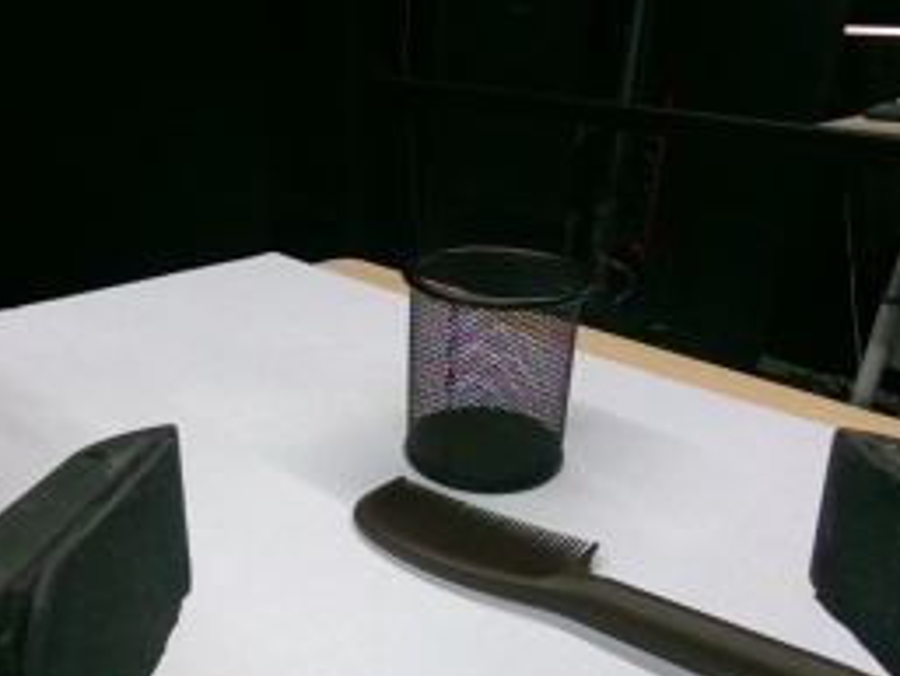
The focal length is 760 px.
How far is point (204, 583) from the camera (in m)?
0.297
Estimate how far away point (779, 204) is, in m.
1.545
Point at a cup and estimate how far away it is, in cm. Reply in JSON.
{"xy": [478, 380], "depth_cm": 34.0}
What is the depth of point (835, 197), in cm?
166.8
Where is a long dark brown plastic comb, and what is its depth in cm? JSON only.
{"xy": [457, 541], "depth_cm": 31.7}
